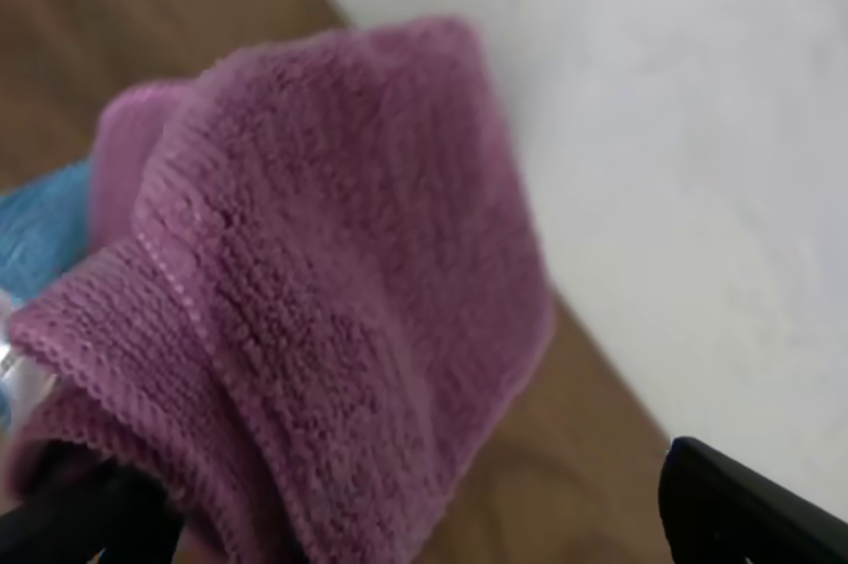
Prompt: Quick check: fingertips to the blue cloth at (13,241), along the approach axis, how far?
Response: 5.4cm

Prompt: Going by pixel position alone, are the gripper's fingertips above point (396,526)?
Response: yes

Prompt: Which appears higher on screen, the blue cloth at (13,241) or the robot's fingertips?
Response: the blue cloth at (13,241)

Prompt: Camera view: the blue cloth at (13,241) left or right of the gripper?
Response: left

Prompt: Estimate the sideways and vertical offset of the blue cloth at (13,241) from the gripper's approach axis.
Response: 10.7cm left / 2.2cm up

